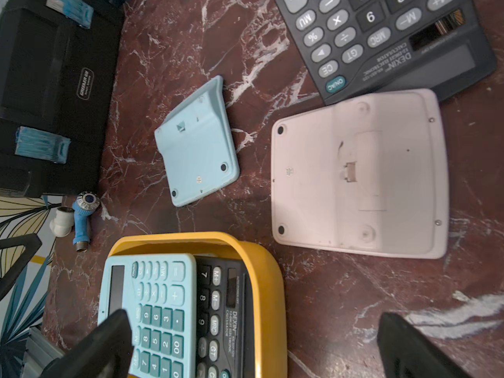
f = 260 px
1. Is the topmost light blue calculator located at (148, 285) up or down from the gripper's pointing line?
For pointing at the topmost light blue calculator located at (148, 285), the required vertical shift in the gripper's frame is down.
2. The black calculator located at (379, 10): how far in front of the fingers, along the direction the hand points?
Approximately 17.2 centimeters.
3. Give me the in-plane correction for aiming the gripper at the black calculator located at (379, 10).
It needs 9.6 centimeters to the right and 10.5 centimeters up.
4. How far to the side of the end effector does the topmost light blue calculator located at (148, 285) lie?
11.9 centimeters to the left, roughly.
